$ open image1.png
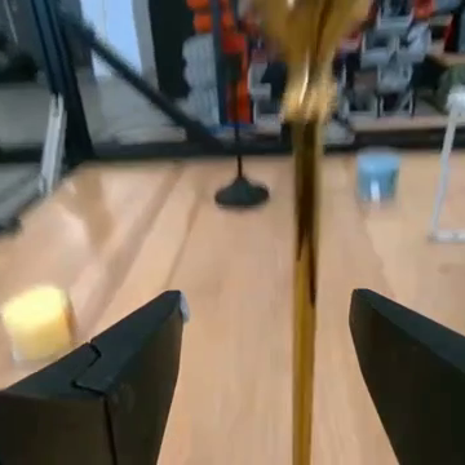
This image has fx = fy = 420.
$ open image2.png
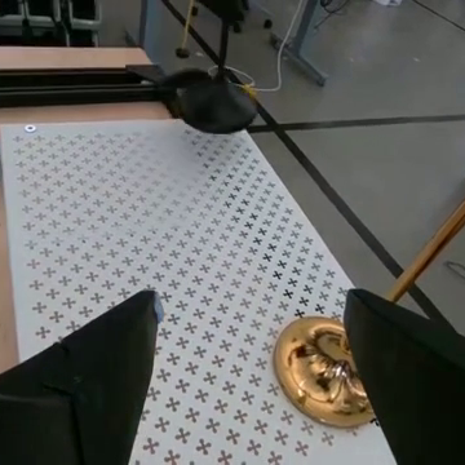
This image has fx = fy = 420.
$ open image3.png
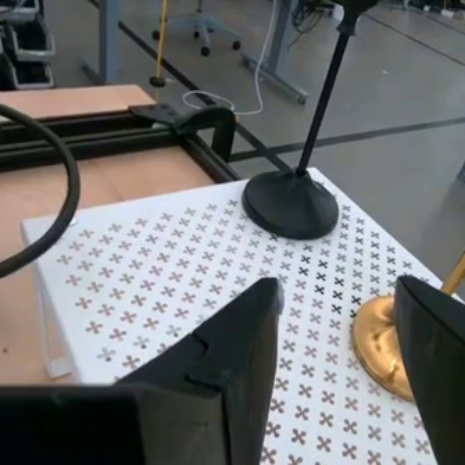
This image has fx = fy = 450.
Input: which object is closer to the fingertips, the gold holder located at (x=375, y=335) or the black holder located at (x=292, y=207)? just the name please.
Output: The gold holder
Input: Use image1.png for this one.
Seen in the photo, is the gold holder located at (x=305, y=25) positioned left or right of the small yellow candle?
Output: Right
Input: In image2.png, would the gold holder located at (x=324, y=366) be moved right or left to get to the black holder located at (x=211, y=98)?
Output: Left
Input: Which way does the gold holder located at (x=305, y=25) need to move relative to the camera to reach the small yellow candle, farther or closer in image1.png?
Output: Farther
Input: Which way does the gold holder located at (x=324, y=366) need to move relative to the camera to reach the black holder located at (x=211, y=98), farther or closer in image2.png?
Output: Farther
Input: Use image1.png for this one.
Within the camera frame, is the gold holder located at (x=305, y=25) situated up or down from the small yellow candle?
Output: Up
